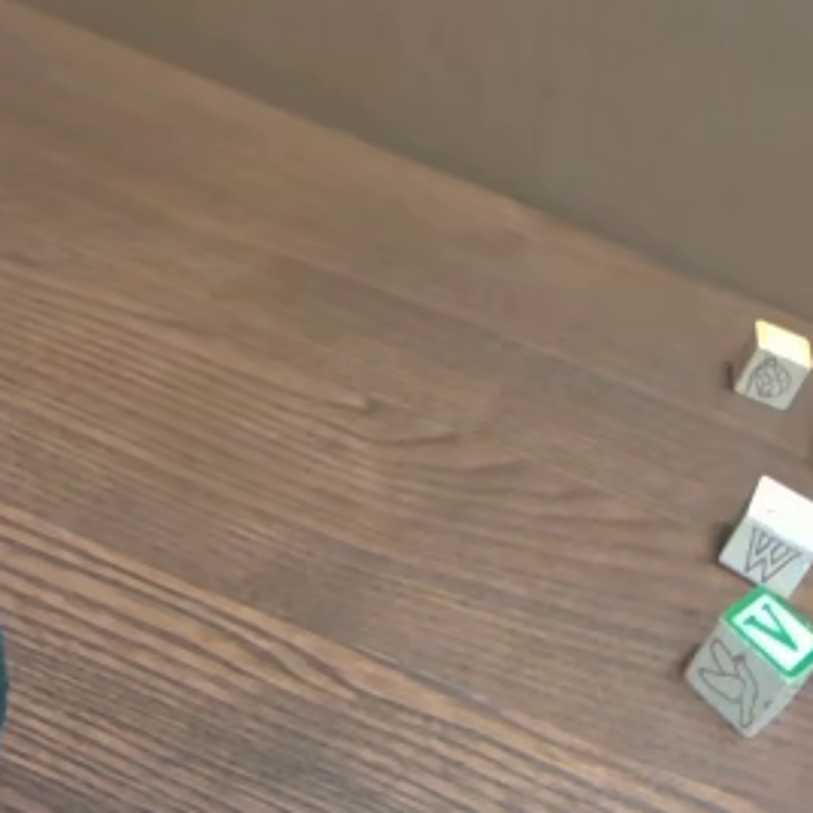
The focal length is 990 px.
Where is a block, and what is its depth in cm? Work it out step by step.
Position in the image: (753, 665)
Edge pixels: (713, 709), (794, 614)
Size in pixels = sqrt((794 - 713)^2 + (709 - 614)^2) = 125 px
Physical size ≈ 4.1 cm
Distance = focal length * physical size / size in pixels = 990 * 4.1 / 125 = 32.5 cm
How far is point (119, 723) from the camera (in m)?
0.25
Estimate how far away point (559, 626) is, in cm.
33.4
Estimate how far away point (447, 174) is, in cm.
64.1
